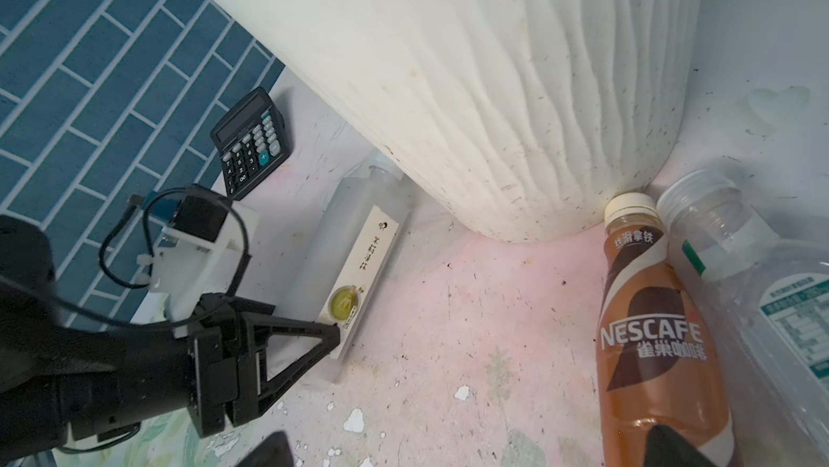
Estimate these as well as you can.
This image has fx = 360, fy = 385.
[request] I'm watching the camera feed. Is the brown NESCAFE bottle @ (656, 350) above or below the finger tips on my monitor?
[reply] above
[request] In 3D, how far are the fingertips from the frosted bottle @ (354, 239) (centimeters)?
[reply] approximately 23.7 cm
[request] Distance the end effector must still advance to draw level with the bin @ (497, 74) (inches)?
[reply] approximately 3.7 in
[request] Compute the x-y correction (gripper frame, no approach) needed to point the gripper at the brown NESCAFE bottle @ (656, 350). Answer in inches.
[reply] right: 3.7 in, down: 1.2 in
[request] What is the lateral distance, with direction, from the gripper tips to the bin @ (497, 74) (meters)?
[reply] right: 0.016 m
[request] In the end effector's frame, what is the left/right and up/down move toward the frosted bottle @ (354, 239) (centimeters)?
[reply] left: 9.0 cm, down: 4.9 cm
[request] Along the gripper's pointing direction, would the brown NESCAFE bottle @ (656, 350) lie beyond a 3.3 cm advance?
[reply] yes
